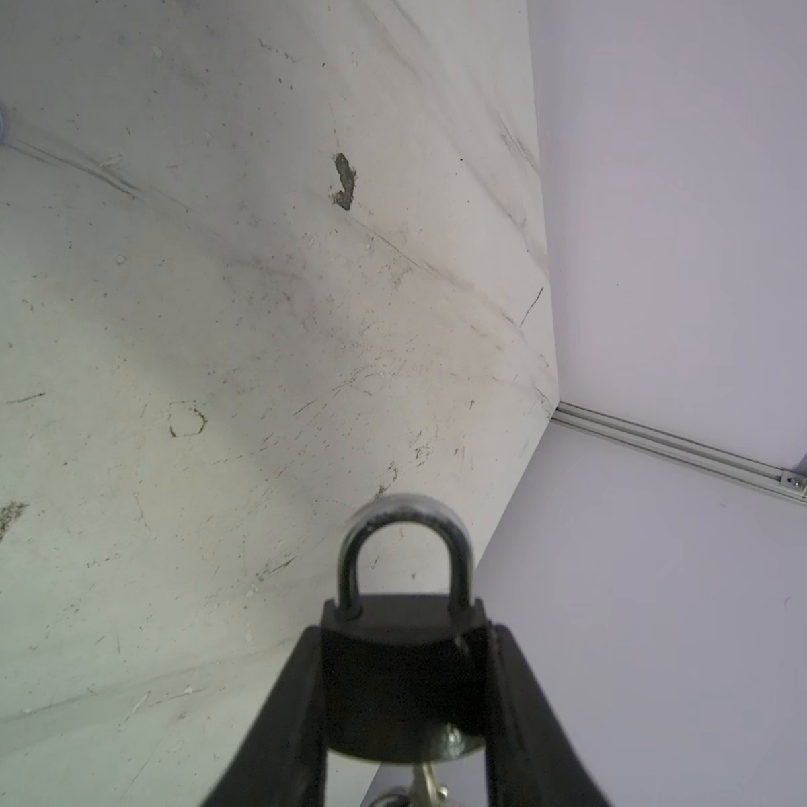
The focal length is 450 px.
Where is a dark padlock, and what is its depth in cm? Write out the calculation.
Position in the image: (403, 645)
Edge pixels: (404, 494), (404, 763)
Span in the image = 763 - 494 = 269 px
Physical span ~ 4.7 cm
Depth = focal length * physical span / span in the image = 450 * 4.7 / 269 = 7.9 cm
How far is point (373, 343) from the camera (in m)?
0.364
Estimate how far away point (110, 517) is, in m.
0.231
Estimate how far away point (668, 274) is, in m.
0.554
